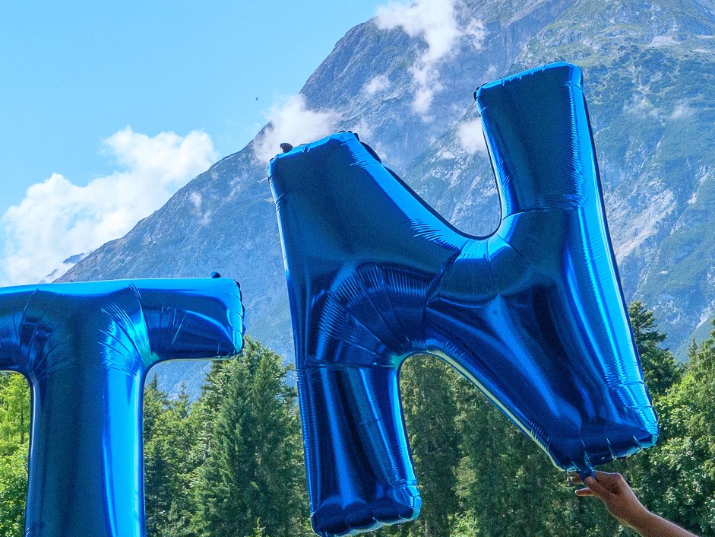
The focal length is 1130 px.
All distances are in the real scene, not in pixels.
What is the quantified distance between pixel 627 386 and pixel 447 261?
58cm

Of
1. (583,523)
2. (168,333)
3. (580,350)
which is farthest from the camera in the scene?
(583,523)

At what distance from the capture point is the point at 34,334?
3351 millimetres

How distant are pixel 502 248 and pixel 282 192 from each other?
66cm

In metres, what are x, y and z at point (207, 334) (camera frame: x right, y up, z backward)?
(-0.43, -0.19, -3.38)

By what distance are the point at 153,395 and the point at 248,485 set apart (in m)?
10.4

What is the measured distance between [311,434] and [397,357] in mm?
310

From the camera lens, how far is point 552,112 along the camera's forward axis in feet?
9.43

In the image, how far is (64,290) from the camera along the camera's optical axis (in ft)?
11.2

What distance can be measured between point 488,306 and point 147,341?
105cm

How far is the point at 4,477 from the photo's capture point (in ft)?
73.7

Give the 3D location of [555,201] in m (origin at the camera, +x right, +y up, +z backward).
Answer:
(0.51, 0.17, -2.87)

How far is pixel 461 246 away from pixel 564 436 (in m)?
0.58

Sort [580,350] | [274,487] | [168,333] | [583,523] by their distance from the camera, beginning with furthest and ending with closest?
[274,487] → [583,523] → [168,333] → [580,350]

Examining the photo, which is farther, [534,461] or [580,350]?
[534,461]

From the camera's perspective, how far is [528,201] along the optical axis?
2.90 m

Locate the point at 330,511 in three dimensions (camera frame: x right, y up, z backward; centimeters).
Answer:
(-7, -64, -305)

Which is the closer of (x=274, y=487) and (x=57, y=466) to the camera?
(x=57, y=466)

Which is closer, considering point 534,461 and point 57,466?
point 57,466

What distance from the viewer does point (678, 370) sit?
26840mm

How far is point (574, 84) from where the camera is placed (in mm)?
2900

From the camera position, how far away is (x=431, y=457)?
26514mm

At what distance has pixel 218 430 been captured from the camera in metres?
29.2
